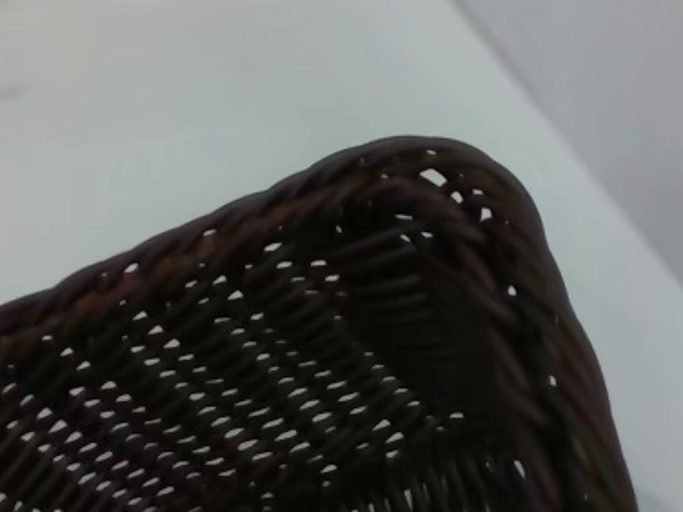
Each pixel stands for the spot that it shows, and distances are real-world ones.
Q1. What's the length of the vector from point (296, 122) to point (600, 26)? Use a full sentence.
A1. A string stretched from point (296, 122) to point (600, 26) would measure 5.6 inches.

Q2. Point (8, 0) from point (662, 264), distance? Use a full sentence.
A2. A straight line from point (8, 0) to point (662, 264) would be 13.3 inches long.

Q3. How far back from the lens is point (8, 0)? Use a full sentence.
A3. The distance between the lens and point (8, 0) is 21.7 inches.

Q4. What's the distance to point (662, 264) from the camera position? Use a full sentence.
A4. Measured from the camera, point (662, 264) is 17.4 inches away.

